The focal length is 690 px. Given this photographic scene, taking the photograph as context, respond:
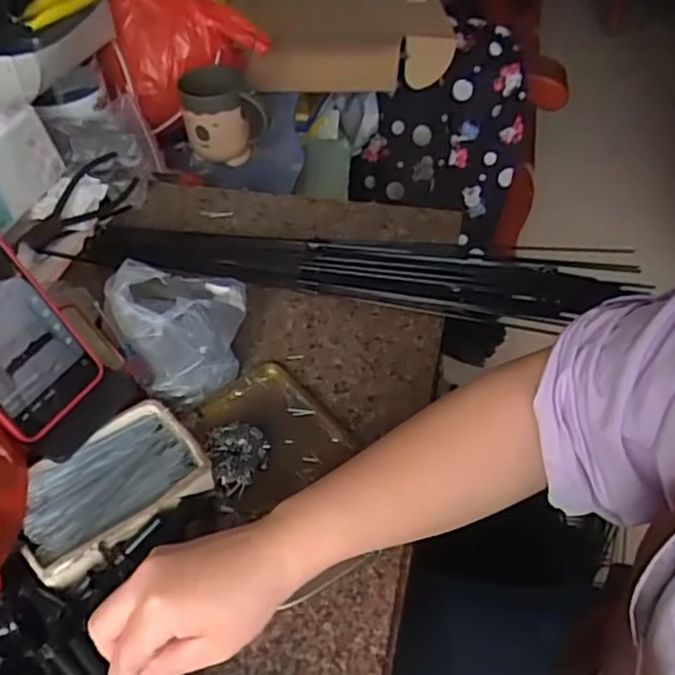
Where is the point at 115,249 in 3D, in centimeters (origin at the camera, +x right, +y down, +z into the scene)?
(-22.3, -8.9, 68.8)

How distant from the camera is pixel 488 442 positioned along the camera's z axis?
1.321 ft

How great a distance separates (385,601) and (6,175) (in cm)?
51.8

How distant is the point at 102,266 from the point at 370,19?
618mm

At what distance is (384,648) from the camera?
42.3 cm

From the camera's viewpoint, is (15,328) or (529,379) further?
(15,328)

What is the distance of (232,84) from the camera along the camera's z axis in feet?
2.981

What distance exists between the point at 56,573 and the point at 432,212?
0.487 meters

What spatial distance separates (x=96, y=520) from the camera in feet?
1.534

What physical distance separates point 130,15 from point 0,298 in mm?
515

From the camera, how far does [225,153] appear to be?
877 mm

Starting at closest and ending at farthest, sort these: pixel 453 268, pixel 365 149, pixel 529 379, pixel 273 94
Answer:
pixel 529 379
pixel 453 268
pixel 273 94
pixel 365 149

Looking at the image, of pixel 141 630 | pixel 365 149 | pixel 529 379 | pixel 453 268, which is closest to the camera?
pixel 141 630

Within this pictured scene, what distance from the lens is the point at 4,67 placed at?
68.3 centimetres

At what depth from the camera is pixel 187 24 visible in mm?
849

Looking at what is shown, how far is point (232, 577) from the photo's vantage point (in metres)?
0.365

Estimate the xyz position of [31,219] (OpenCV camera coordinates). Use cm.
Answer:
(-30.7, -11.9, 69.0)

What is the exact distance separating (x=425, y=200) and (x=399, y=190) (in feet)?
0.199

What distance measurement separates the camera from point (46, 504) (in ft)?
1.541

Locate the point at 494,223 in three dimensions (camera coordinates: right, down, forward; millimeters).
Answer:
(333, -242, 1463)

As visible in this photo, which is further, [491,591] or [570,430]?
[491,591]

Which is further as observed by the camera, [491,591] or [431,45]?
[431,45]

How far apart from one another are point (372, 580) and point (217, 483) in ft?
0.424
